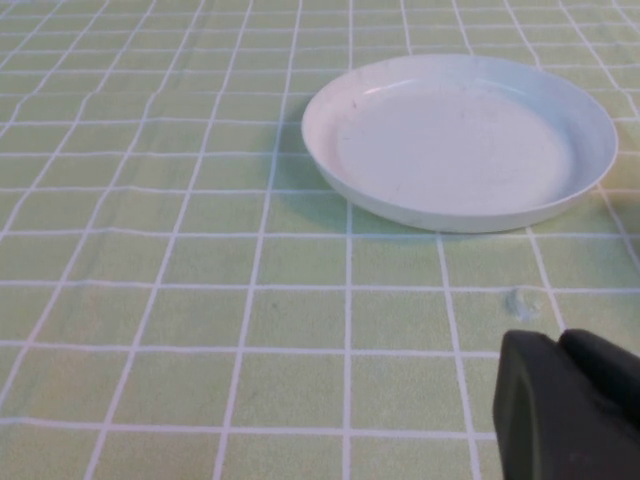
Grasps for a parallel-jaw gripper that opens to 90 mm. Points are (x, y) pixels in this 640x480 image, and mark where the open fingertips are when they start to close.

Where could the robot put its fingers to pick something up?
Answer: [[464, 203], [475, 258]]

